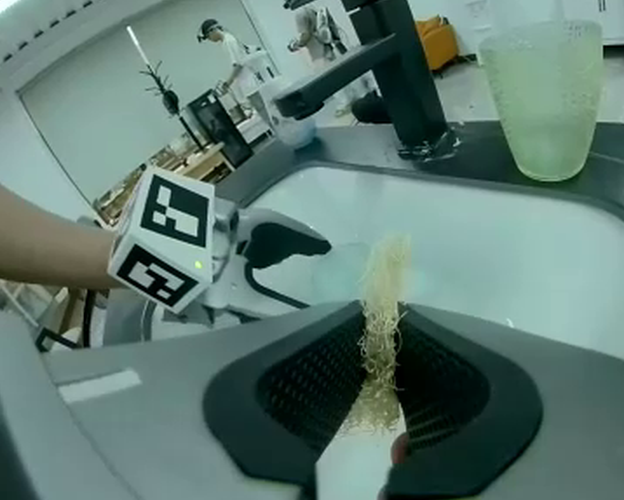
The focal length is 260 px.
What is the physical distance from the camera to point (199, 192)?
227 millimetres

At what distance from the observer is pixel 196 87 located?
3393 millimetres

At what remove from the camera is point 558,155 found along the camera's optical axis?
112 mm

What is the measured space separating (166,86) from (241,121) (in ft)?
4.047

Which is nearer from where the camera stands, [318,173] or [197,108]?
[318,173]

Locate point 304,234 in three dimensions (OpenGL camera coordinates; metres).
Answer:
(-0.009, 0.017, -0.305)

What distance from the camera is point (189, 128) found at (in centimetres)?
321.1

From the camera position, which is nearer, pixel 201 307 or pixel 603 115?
pixel 201 307

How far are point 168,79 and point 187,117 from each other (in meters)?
0.745

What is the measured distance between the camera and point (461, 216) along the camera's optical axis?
0.588ft

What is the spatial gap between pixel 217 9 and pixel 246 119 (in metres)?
1.793

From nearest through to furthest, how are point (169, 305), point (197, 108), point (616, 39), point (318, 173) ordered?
1. point (169, 305)
2. point (318, 173)
3. point (616, 39)
4. point (197, 108)

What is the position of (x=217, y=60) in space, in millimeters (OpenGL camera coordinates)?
(-1600, 2691, -3352)

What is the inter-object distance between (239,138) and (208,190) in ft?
11.858

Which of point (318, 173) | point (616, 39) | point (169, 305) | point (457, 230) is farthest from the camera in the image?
point (616, 39)

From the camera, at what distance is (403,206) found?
0.229m

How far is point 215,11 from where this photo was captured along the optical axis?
298.6cm

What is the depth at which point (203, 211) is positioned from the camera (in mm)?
222

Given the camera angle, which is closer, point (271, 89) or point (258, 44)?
point (271, 89)

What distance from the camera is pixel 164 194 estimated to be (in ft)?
0.654

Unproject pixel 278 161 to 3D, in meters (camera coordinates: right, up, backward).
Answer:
(-0.065, 0.153, -0.459)

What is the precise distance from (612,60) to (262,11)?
470.0cm

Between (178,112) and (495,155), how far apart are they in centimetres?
376.2
